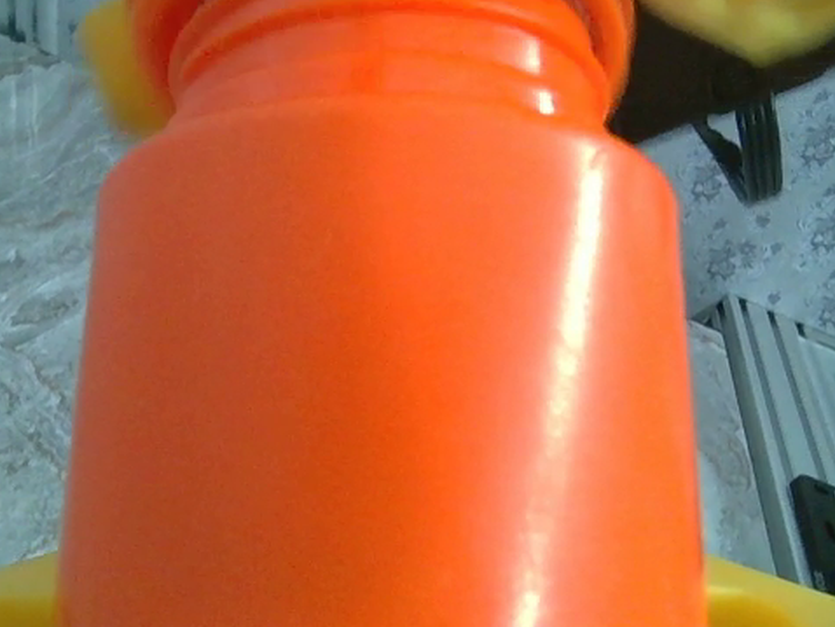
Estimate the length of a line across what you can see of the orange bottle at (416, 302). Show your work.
Actual size: about 5.1 cm
Endpoints: (89, 302), (682, 302)
Size in pixels = 682 - 89 = 593 px
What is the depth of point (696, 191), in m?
0.605
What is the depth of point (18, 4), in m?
0.636
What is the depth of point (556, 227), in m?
0.050
